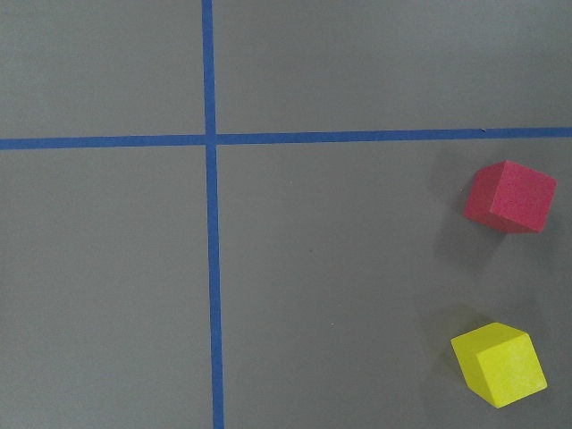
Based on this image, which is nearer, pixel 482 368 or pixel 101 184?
pixel 482 368

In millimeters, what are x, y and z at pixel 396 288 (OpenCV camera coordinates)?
(106, 69, 398)

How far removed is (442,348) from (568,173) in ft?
0.705

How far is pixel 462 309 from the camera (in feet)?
1.314

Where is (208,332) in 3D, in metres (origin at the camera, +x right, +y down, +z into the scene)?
(-0.072, 0.108, 0.387)

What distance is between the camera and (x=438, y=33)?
411 mm

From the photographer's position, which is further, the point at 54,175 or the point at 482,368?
the point at 54,175

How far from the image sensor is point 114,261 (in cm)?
38.5

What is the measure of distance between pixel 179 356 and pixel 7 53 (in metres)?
0.327

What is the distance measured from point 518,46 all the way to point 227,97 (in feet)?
0.971

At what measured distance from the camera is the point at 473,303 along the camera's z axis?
15.81 inches

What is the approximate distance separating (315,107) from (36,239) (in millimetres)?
289

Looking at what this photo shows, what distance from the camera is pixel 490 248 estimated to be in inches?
15.93

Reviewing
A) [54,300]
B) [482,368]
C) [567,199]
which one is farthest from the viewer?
[567,199]

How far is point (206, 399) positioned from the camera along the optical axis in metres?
0.384

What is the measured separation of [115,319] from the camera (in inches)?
15.08

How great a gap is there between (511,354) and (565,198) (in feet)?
0.565

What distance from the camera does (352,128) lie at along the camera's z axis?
402 mm

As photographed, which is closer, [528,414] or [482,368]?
[482,368]

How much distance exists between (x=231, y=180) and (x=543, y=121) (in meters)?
0.316

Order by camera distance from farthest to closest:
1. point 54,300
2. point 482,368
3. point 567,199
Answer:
point 567,199
point 54,300
point 482,368

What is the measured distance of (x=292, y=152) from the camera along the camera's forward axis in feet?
1.306

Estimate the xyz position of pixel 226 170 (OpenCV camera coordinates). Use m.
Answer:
(-0.056, -0.044, 0.394)
